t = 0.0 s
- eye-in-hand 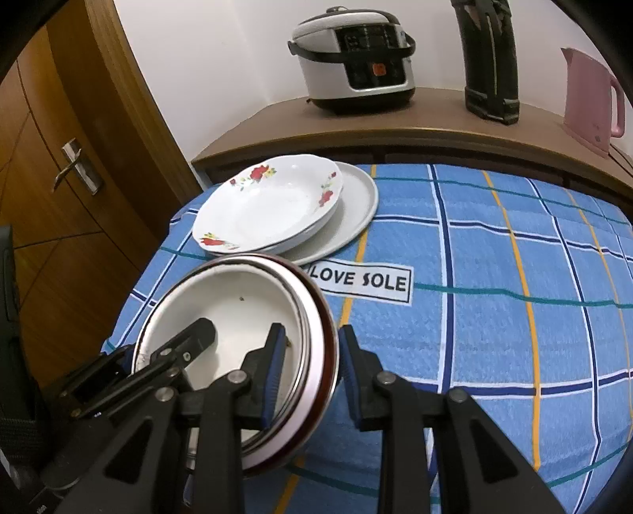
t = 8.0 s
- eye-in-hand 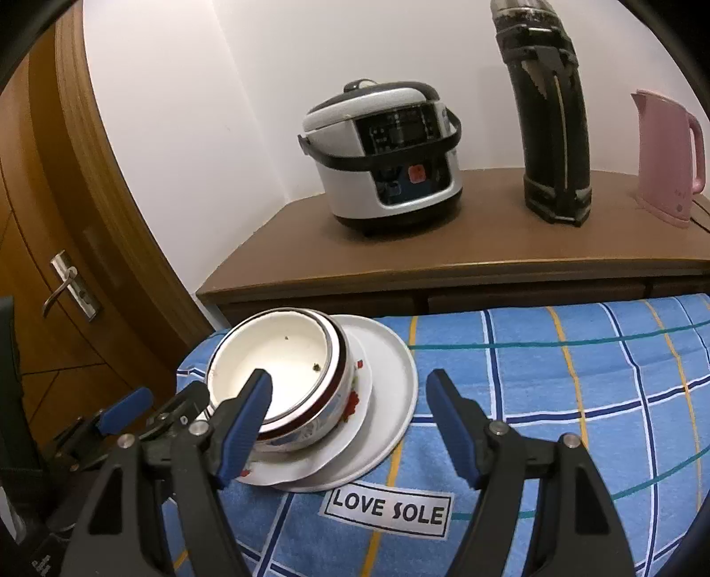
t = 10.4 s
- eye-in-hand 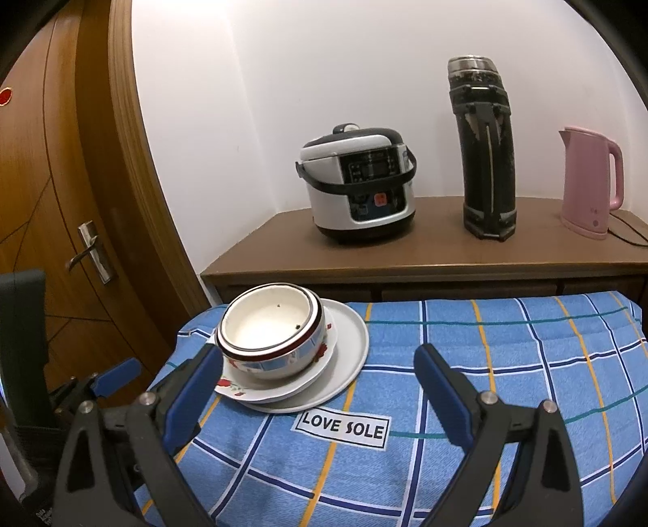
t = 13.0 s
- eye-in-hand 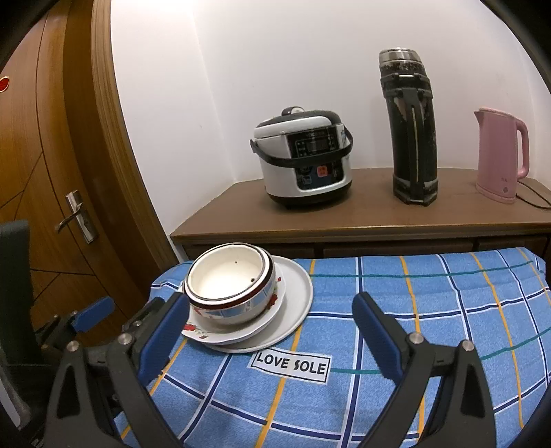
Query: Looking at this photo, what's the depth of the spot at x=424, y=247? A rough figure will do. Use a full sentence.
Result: From where the picture was taken, the spot at x=424, y=247 is about 0.32m away.
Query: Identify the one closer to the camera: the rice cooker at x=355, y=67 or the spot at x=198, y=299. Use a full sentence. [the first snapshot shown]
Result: Between the spot at x=198, y=299 and the rice cooker at x=355, y=67, the nearer to the camera turns out to be the spot at x=198, y=299.
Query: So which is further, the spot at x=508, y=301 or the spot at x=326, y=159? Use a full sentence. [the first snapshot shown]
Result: Of the spot at x=508, y=301 and the spot at x=326, y=159, the one sitting further away is the spot at x=326, y=159.
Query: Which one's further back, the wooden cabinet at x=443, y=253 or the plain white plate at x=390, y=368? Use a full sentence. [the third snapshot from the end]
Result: From the camera's viewpoint, the farther of the wooden cabinet at x=443, y=253 and the plain white plate at x=390, y=368 is the wooden cabinet.
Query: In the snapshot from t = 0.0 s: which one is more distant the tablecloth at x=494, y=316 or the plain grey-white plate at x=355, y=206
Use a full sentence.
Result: As for the tablecloth at x=494, y=316 and the plain grey-white plate at x=355, y=206, the farther away is the plain grey-white plate.
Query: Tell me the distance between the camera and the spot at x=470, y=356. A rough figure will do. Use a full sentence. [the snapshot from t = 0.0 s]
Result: Along the camera's viewing axis, the spot at x=470, y=356 is 0.13m out.
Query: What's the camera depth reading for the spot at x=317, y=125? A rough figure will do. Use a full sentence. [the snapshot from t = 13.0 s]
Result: The depth of the spot at x=317, y=125 is 0.36m.
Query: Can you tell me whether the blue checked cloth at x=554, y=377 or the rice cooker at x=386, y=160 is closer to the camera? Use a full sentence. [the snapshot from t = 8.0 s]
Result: For the blue checked cloth at x=554, y=377 versus the rice cooker at x=386, y=160, closer to the camera is the blue checked cloth.
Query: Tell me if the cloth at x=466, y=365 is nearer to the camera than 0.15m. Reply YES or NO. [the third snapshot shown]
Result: NO.
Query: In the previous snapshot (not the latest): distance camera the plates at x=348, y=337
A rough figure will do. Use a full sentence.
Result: The camera is separated from the plates at x=348, y=337 by 0.32m.
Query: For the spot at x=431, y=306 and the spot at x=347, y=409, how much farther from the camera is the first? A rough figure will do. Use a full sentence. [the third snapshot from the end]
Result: Compared with the spot at x=347, y=409, the spot at x=431, y=306 is farther from the lens by 0.12m.
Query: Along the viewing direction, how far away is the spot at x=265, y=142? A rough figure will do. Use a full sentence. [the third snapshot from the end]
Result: Measured from the camera, the spot at x=265, y=142 is 0.60m away.
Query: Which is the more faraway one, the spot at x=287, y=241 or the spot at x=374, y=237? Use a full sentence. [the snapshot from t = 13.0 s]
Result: From the camera's viewpoint, the farther of the spot at x=287, y=241 and the spot at x=374, y=237 is the spot at x=287, y=241.
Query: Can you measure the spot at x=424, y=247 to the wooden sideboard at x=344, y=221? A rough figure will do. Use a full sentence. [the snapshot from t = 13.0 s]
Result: The spot at x=424, y=247 and the wooden sideboard at x=344, y=221 sit about 0.17m from each other.
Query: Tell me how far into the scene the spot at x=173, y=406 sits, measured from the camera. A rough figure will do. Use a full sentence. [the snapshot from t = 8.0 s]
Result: Along the camera's viewing axis, the spot at x=173, y=406 is 0.12m out.
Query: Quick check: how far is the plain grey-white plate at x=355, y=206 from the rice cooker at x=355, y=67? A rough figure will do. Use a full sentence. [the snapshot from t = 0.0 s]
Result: As the crow flies, the plain grey-white plate at x=355, y=206 to the rice cooker at x=355, y=67 is 0.25m.
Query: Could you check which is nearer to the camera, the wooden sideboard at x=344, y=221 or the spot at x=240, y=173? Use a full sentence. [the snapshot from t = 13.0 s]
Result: Comparing the wooden sideboard at x=344, y=221 and the spot at x=240, y=173, the smaller distance from the camera belongs to the wooden sideboard at x=344, y=221.
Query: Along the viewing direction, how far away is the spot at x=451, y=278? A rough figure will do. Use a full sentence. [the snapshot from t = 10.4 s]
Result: Relative to the camera, the spot at x=451, y=278 sits at a depth of 0.34m.
